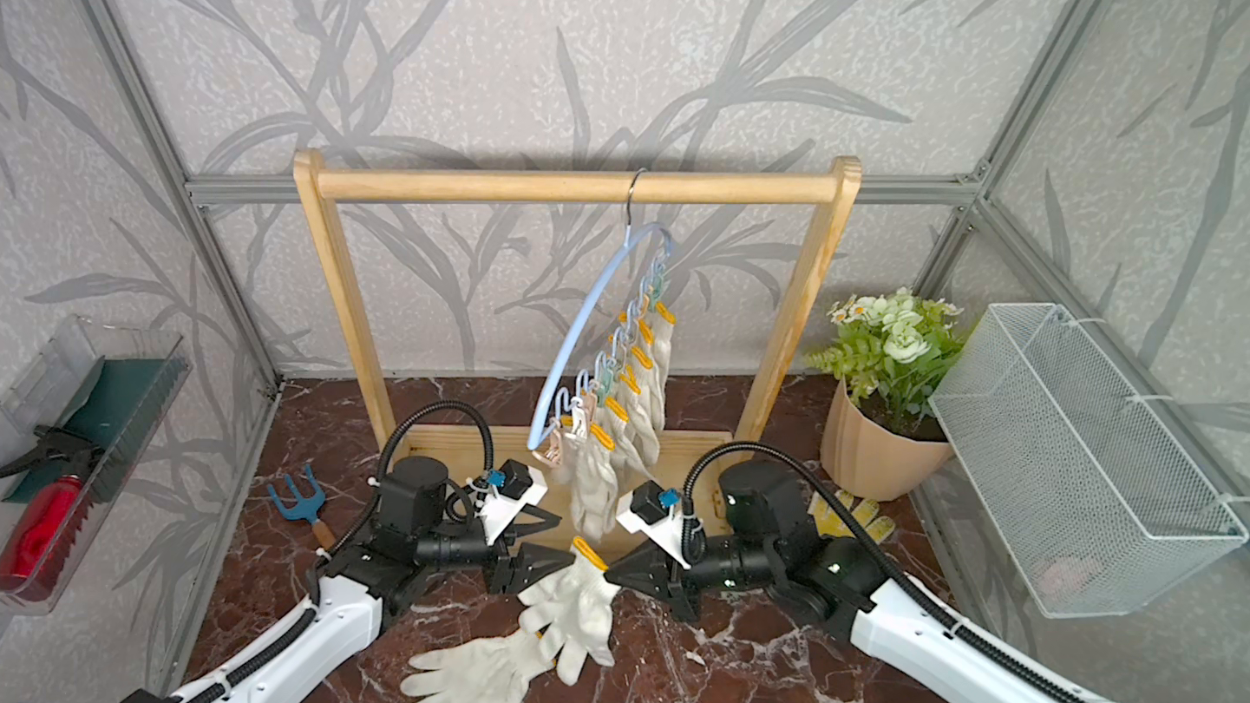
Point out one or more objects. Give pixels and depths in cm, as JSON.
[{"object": "red spray bottle", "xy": [36, 554], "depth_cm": 57.4}, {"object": "white wire basket", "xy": [1087, 492], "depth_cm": 64.8}, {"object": "potted white flower plant", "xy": [881, 437], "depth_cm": 90.9}, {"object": "green trowel in tray", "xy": [116, 384], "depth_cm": 78.6}]
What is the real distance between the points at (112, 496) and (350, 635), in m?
0.316
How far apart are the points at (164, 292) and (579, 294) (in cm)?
65.4
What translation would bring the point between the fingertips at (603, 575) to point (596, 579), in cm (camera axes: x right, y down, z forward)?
-0.7, 0.6, 0.9
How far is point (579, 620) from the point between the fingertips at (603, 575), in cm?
7.5
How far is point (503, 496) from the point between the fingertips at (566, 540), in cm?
12.6
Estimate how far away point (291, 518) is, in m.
1.025
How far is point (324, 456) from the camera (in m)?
1.122
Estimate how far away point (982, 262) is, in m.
0.997
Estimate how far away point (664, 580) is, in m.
0.657
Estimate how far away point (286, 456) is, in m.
1.116
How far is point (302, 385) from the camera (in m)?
1.216
